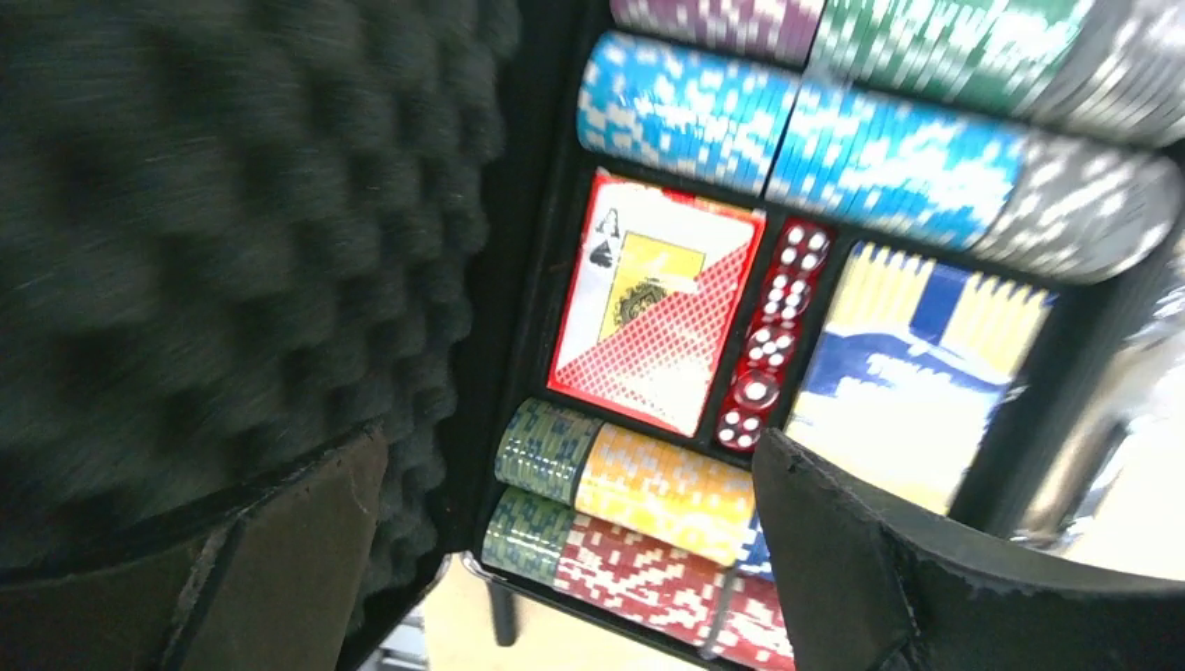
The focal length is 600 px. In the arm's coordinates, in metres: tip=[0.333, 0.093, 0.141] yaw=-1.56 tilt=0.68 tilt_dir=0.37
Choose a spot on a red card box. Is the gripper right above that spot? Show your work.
Red card box: at (654, 322)
Where the gripper would land: (645, 352)
Error right in the picture: about 0.003 m
Error up in the picture: about 0.012 m
Picture right, in the arm's axes = (cos(yaw), sin(yaw)) = (cos(-1.56), sin(-1.56)) = (0.011, -1.000)
Picture up, in the arm's axes = (-sin(yaw), cos(yaw)) = (1.000, 0.011)
Move = error right * picture right + error up * picture up = 0.003 * (0.011, -1.000) + 0.012 * (1.000, 0.011) = (0.012, -0.003) m
New position = tip + move = (0.333, 0.093) + (0.012, -0.003) = (0.345, 0.090) m
Length of the move = sqrt(0.012^2 + (-0.003)^2) = 0.012 m
Lined up (within 0.02 m)? 0.012 < 0.02, so yes
